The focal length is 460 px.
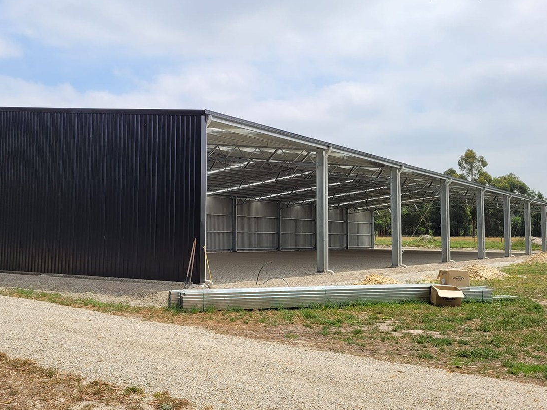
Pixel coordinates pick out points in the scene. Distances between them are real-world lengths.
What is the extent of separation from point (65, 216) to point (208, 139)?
6471mm

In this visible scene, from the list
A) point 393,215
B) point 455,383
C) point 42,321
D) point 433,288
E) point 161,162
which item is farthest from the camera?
point 393,215

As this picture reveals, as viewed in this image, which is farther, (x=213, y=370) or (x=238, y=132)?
(x=238, y=132)

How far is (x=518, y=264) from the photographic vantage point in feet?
88.4

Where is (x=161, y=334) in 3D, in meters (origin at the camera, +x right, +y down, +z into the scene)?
(-2.00, 2.31, 8.22)

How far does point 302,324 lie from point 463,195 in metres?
33.8

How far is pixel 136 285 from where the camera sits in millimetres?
14982

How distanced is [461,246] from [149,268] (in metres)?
51.6

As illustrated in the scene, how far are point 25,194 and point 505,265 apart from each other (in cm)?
2554

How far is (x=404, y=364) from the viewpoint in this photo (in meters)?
6.44

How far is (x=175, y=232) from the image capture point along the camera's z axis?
1540cm

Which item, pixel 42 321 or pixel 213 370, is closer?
pixel 213 370

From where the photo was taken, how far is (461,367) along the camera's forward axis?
6.36 m

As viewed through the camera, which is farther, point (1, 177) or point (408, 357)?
point (1, 177)

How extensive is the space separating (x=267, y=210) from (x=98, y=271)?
101 feet

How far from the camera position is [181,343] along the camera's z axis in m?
7.50

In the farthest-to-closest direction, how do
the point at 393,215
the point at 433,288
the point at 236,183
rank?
the point at 236,183 → the point at 393,215 → the point at 433,288

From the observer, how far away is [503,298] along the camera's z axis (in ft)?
40.8

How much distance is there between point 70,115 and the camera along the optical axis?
59.2 ft

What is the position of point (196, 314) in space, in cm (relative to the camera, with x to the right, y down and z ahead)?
(-176, 250, 1057)

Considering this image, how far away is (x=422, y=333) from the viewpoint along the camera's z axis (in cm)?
852

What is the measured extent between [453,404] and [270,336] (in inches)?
159

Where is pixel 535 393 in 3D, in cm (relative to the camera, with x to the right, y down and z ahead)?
(298, 214, 522)
